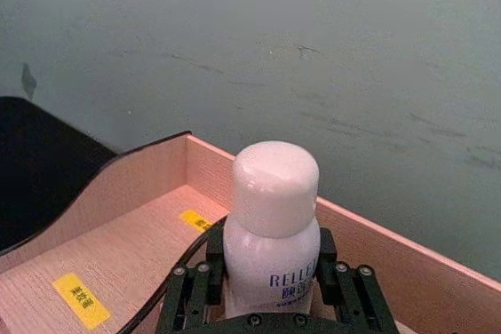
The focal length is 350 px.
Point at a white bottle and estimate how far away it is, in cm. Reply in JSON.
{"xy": [272, 239], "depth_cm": 13.0}
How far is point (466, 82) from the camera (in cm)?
24.4
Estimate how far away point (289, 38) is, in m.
0.319
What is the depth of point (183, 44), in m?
0.405
